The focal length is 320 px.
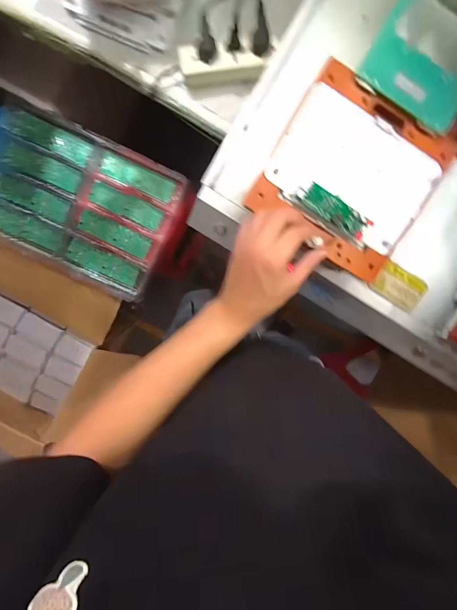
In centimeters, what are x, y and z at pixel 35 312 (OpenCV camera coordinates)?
(-69.1, 2.6, 115.5)

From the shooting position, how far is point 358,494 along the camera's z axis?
0.307 m

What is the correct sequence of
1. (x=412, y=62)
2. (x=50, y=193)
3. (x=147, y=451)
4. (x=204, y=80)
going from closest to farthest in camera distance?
(x=147, y=451) < (x=412, y=62) < (x=204, y=80) < (x=50, y=193)

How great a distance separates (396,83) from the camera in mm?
371

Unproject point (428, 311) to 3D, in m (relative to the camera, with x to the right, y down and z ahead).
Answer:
(0.306, 0.010, 0.487)

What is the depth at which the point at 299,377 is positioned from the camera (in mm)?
361

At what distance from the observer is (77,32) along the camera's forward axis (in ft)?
1.805

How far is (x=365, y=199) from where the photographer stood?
0.426 m

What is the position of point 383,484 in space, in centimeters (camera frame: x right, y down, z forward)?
(14.5, 16.7, 30.2)

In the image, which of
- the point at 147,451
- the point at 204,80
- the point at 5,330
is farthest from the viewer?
the point at 5,330

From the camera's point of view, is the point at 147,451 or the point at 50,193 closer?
the point at 147,451

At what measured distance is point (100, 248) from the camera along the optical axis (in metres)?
0.886

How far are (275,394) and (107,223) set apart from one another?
724 millimetres

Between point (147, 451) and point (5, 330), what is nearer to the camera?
point (147, 451)

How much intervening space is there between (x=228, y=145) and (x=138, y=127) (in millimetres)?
594

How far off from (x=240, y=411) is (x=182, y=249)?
95.3 cm

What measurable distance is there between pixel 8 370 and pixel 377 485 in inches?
51.69

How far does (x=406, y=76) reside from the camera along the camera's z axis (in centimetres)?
36.8

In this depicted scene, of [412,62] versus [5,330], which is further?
[5,330]

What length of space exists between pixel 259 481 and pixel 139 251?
704mm

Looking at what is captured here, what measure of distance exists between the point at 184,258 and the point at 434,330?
907 mm

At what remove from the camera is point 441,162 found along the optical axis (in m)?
0.393

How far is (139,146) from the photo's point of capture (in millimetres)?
936
